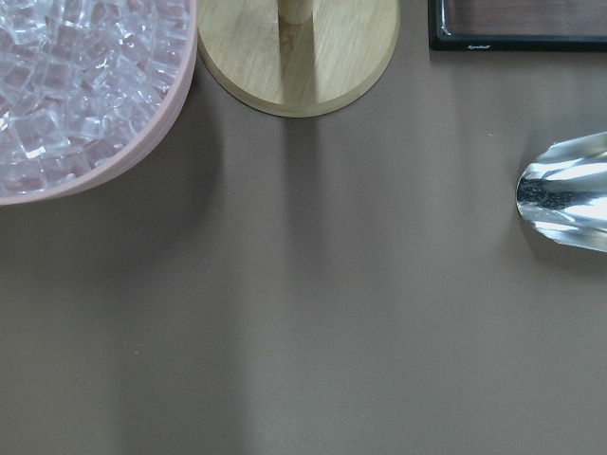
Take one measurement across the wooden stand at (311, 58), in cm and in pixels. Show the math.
Actual span ≈ 13.5 cm
Opposite edges: (203, 58), (390, 58)
Span in the image = 390 − 203 = 187 px
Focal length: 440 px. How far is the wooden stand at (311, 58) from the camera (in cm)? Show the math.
Distance = focal length × actual span / span in the image = 440 × 13.5 / 187 = 31.8 cm
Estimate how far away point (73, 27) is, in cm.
26.9
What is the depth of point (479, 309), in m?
0.320
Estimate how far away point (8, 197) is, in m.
0.216
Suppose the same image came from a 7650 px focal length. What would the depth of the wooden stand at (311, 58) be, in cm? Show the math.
Distance = focal length × actual span / span in the image = 7650 × 13.5 / 187 = 552.3 cm
